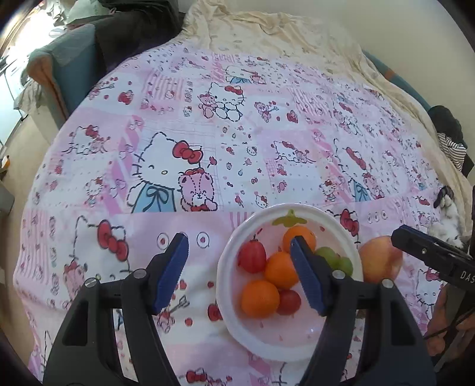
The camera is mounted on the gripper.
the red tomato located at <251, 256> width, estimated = 30 mm
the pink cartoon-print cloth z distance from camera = 256 mm
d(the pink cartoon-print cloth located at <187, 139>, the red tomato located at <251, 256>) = 185 mm
